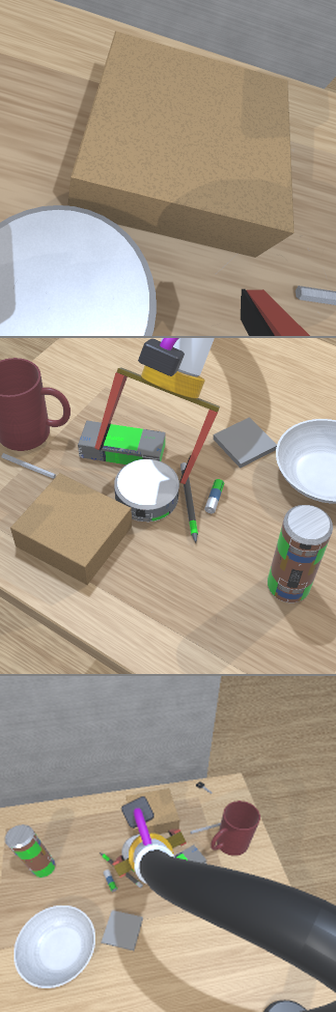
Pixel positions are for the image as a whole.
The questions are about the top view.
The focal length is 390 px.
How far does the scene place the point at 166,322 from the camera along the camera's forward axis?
19.6 centimetres

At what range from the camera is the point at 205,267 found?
216 mm

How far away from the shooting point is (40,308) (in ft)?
0.495

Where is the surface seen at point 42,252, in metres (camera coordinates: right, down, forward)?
(-0.053, 0.036, 0.161)

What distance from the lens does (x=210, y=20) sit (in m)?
0.624

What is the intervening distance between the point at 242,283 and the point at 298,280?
35 millimetres

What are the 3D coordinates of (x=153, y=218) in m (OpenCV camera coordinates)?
(-0.008, 0.026, 0.201)

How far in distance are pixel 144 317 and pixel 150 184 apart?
2.32 inches

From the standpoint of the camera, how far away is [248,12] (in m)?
0.603

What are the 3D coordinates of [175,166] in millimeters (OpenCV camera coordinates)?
(4, -1, 192)

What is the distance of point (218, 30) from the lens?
638 mm

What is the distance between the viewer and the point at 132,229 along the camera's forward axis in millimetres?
215

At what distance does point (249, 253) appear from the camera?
22.2cm

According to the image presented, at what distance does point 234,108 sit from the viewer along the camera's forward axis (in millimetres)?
222
